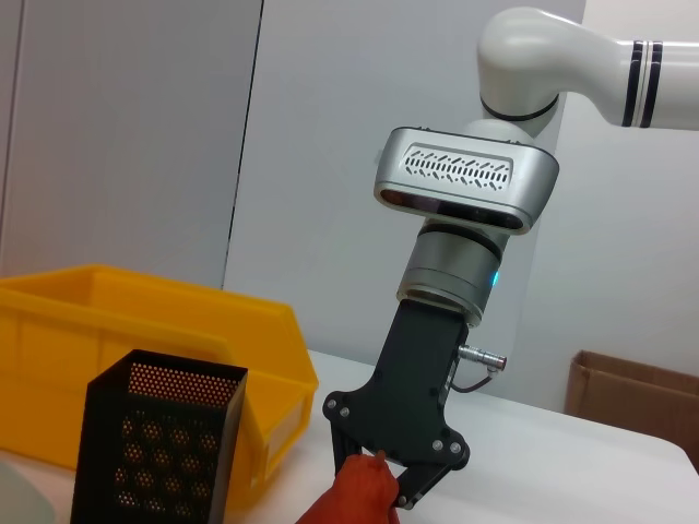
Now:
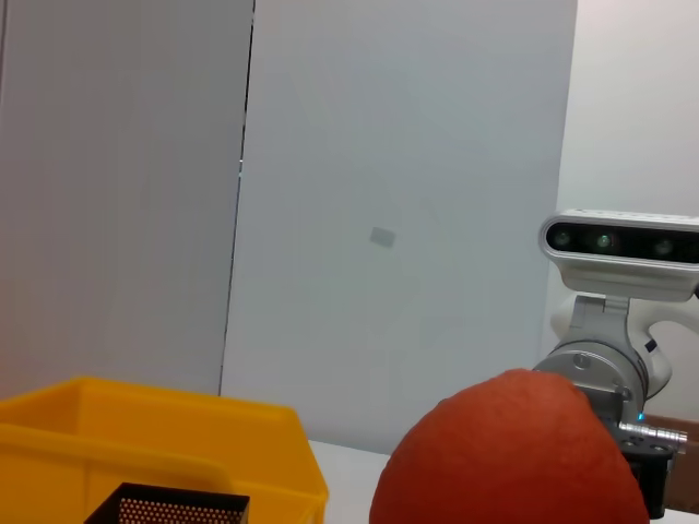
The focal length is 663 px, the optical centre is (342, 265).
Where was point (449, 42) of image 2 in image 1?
out of view
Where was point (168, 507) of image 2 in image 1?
[174, 373]
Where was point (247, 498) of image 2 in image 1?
[245, 370]
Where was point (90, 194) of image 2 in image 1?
[106, 91]
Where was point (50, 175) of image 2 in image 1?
[69, 67]
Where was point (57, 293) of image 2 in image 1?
[72, 184]
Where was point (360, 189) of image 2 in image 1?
[369, 109]
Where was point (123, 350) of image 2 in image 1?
[132, 247]
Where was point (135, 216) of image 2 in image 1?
[148, 117]
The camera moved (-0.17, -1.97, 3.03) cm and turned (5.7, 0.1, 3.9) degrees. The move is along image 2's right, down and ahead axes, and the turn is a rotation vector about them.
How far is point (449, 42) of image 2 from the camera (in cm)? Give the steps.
In image 1: out of view, so can't triangulate
Depth by eye ≈ 82.1 cm
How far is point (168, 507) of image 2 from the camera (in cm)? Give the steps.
In image 1: (174, 373)
Lens distortion: small
With the camera's turn undone = (174, 373) rotated by (-5.7, -0.1, -3.9) degrees = (179, 454)
Parallax in y = 454 − 507 = -53 px
Pixels from centre = 454 − 265 = 189 px
Depth = (focal length × move down − pixels from centre × move ahead) ÷ parallax = (663 × (-1.97) − 189 × 3.03) ÷ (-53) = (-1306.11 − 572.67) ÷ (-53) = -1878.78 ÷ (-53) = 35.4 cm
